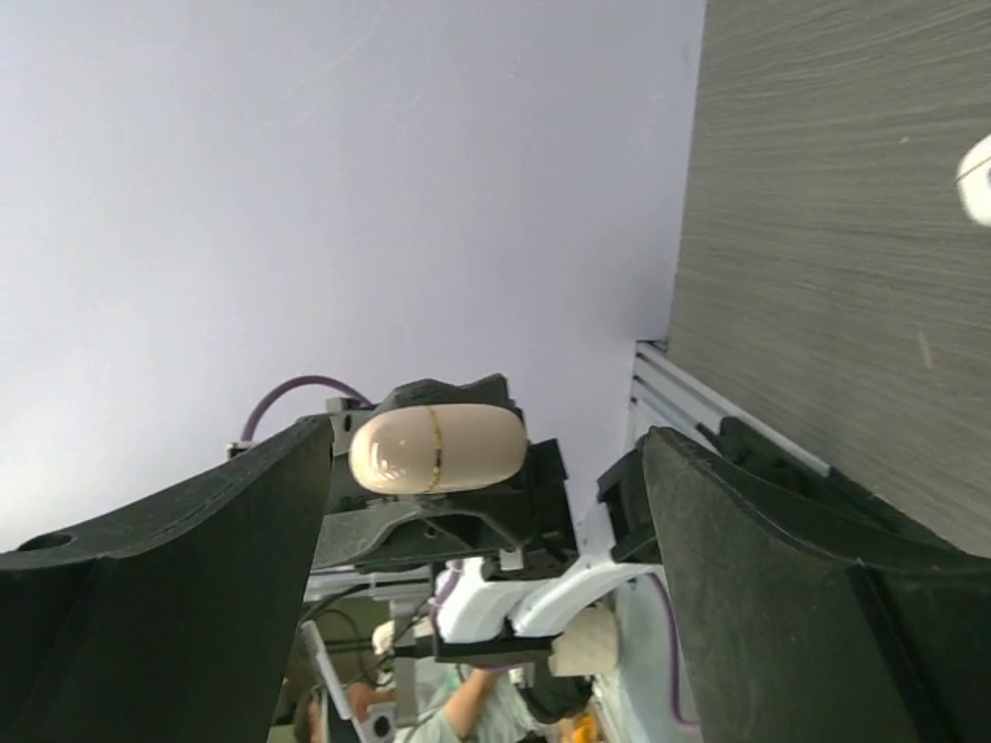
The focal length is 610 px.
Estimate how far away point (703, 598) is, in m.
0.108
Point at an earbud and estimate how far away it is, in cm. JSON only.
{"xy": [418, 449], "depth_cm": 14.9}
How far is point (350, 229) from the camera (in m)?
0.640
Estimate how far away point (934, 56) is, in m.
0.335
